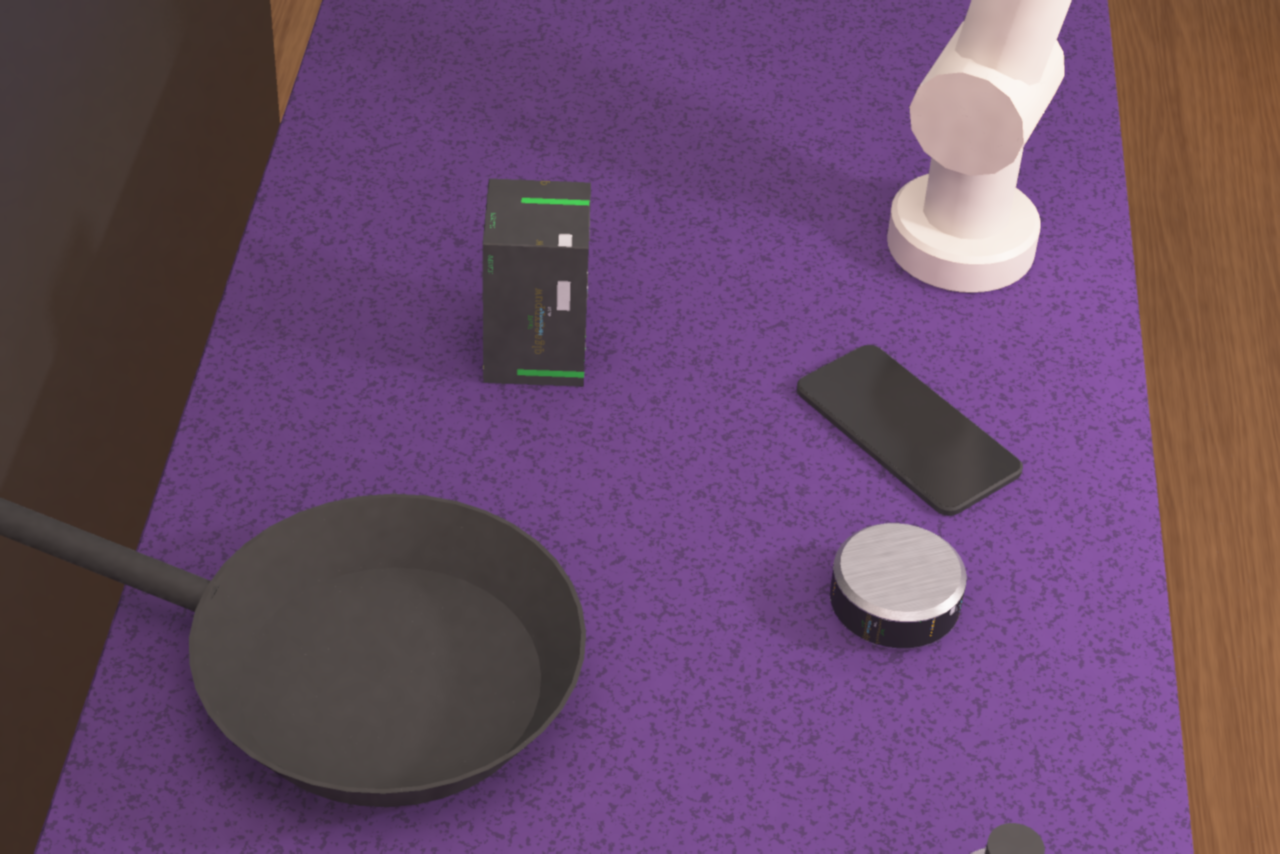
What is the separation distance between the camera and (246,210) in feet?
7.71

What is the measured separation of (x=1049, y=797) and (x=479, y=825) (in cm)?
34.3

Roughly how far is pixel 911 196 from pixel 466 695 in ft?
1.86

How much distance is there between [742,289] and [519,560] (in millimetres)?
348

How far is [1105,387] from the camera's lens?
1672 mm

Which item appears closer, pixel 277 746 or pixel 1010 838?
pixel 1010 838

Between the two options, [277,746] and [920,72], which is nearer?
[277,746]

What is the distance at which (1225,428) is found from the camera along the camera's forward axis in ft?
9.73

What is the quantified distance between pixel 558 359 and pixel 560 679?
0.957 feet

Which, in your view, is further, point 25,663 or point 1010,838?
point 25,663

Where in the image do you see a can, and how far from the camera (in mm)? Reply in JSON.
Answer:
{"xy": [897, 586], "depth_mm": 1476}

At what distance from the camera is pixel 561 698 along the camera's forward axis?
139.0 cm

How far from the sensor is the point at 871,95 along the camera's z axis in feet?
6.30

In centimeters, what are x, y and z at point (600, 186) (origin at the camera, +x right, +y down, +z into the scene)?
(-3.1, -18.7, 181.6)

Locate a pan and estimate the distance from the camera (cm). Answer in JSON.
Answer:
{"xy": [366, 640], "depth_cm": 146.6}

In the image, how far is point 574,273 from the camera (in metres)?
1.58

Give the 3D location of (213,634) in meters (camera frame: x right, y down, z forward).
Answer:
(-0.261, 0.127, 1.429)

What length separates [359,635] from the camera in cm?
146.9

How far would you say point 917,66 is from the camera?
1952 millimetres
